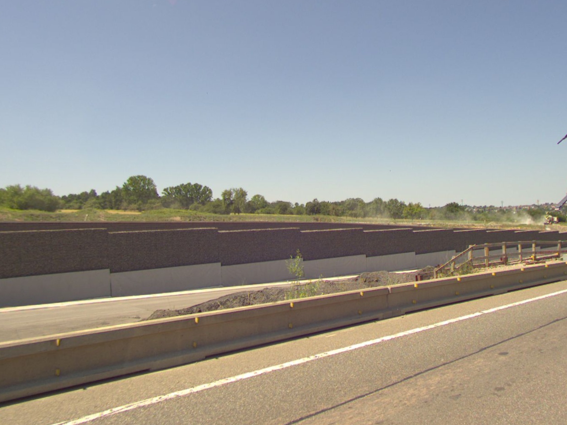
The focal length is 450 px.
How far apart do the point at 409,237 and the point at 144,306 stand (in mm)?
41380

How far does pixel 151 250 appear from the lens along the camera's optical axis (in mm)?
37553

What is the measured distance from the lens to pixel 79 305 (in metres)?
28.0

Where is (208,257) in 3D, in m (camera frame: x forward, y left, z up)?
(40.87, 6.79, -3.94)

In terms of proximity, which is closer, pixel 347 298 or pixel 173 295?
pixel 347 298

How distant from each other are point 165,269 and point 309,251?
16.5 meters

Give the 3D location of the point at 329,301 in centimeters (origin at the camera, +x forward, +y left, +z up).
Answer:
(1913, -194, -365)

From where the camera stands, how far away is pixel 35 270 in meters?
32.1

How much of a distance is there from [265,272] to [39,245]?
20106 millimetres

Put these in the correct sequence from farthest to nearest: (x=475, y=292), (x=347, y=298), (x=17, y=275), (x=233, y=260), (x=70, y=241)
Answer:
1. (x=233, y=260)
2. (x=70, y=241)
3. (x=17, y=275)
4. (x=347, y=298)
5. (x=475, y=292)

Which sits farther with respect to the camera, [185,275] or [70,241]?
[185,275]

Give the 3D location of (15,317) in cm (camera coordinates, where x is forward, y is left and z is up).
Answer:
(2370, 1402, -532)

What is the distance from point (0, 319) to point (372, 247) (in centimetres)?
4056

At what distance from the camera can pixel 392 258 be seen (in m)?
56.8

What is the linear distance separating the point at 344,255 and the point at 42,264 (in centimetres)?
3086

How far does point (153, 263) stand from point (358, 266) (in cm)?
2476

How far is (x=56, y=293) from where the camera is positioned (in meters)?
32.6

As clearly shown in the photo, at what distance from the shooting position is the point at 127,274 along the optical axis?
35.9m

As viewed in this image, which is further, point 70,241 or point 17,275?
point 70,241

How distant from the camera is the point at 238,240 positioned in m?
42.9

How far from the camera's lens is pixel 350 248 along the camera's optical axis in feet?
172

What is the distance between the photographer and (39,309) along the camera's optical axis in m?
26.5

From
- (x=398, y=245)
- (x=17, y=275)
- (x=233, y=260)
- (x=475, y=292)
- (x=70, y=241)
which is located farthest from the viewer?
(x=398, y=245)
